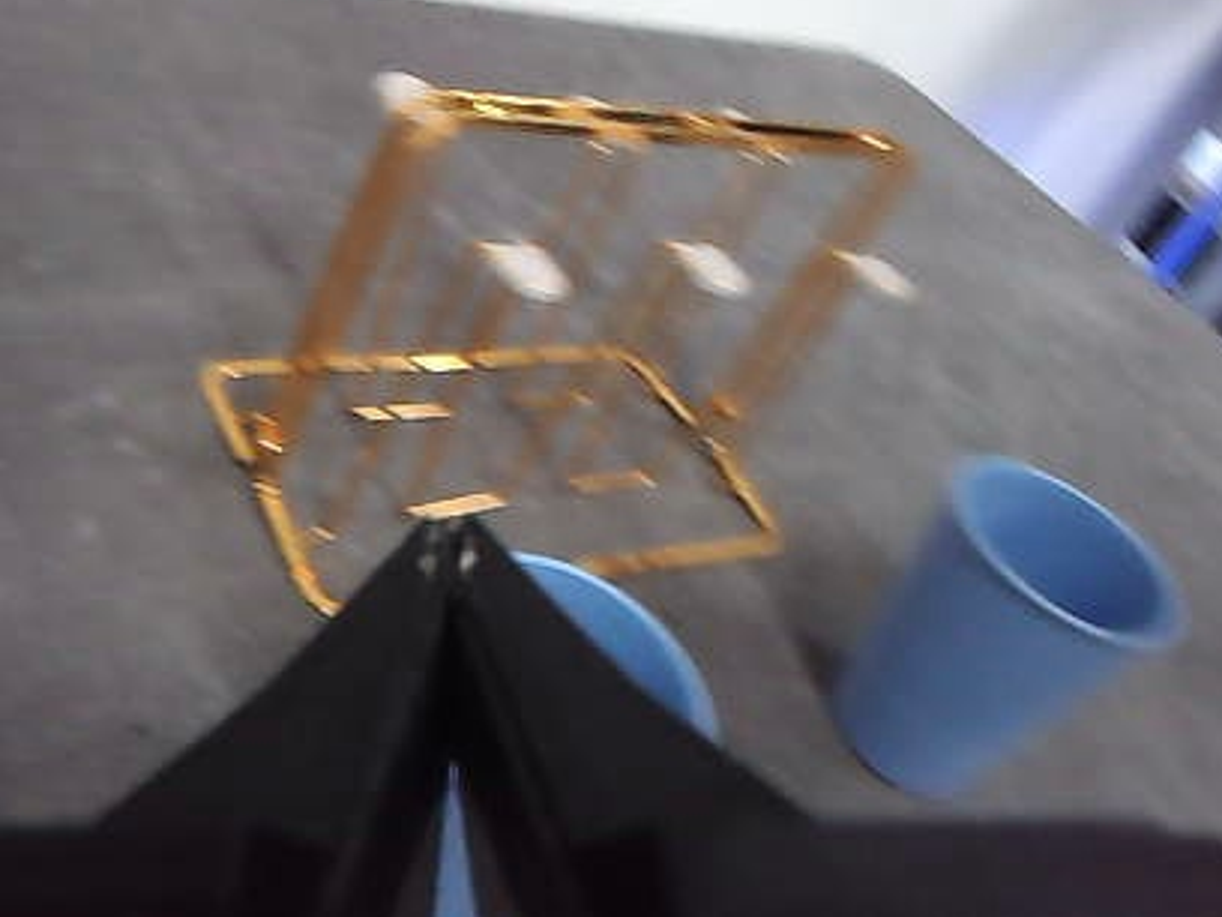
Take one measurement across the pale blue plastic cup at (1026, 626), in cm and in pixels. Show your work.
Physical size: about 12.1 cm
Opposite edges: (933, 795), (1095, 504)
Size in pixels = sqrt((1095 - 933)^2 + (795 - 504)^2) = 333 px
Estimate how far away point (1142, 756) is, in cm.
56.7
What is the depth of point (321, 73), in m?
0.779
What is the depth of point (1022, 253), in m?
0.950
